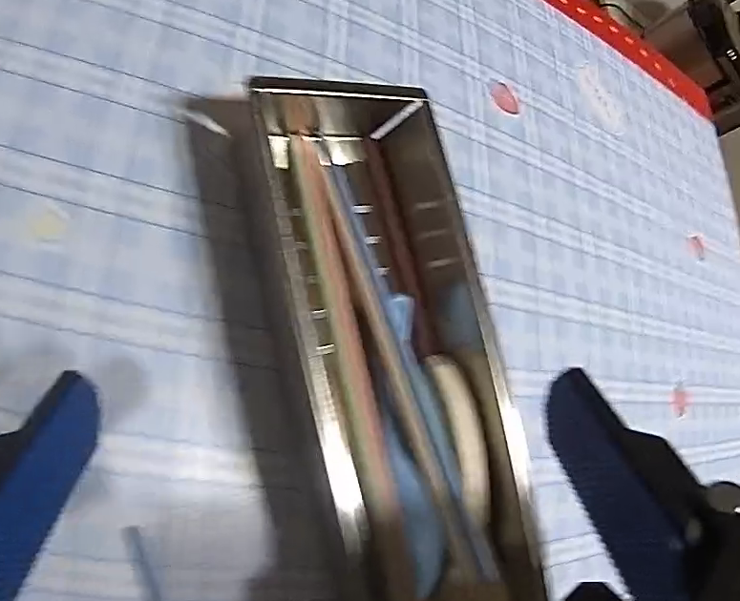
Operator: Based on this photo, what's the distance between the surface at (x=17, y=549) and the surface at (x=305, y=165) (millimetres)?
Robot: Estimated: 218 millimetres.
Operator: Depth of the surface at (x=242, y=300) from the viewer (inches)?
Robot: 10 inches from the camera.
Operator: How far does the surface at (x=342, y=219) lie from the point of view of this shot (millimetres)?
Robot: Depth: 266 millimetres.
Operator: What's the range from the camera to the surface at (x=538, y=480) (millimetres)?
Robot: Somewhere near 314 millimetres.
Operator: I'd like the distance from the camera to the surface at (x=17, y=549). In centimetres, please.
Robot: About 8 centimetres.
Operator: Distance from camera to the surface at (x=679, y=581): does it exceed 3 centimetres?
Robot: Yes
